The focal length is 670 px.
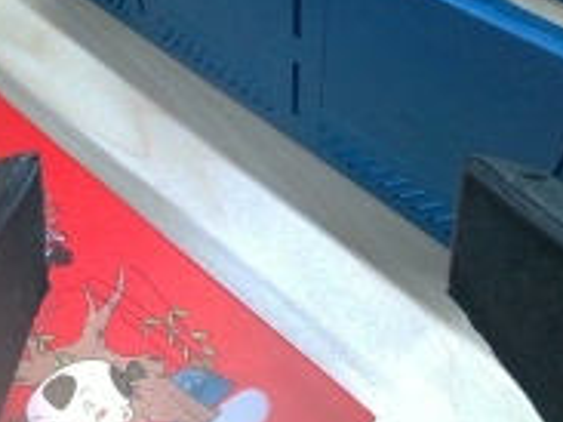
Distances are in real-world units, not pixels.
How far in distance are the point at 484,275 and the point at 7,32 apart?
0.829ft

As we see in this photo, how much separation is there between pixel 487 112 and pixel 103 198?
0.345ft

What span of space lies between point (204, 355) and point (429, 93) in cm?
8.9

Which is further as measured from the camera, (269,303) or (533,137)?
(269,303)

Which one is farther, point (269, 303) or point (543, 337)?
point (269, 303)

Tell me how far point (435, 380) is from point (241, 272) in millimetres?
64

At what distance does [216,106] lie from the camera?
255 mm

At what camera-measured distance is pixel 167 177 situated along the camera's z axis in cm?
23.7

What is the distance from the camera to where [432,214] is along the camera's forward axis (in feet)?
0.70

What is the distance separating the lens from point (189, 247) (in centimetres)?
22.1

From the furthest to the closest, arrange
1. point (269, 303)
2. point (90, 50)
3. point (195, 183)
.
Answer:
point (90, 50) → point (195, 183) → point (269, 303)

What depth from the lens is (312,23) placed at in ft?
0.64

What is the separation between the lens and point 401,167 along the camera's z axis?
0.691 feet

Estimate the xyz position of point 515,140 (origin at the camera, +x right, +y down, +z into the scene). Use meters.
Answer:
(0.056, -0.018, 0.171)

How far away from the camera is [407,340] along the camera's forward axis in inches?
8.06

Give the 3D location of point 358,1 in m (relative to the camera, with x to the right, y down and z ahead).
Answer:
(0.020, -0.055, 0.175)

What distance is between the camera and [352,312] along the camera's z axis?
0.21m

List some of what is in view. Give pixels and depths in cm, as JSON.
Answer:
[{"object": "rack", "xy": [398, 50], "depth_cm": 17.7}]
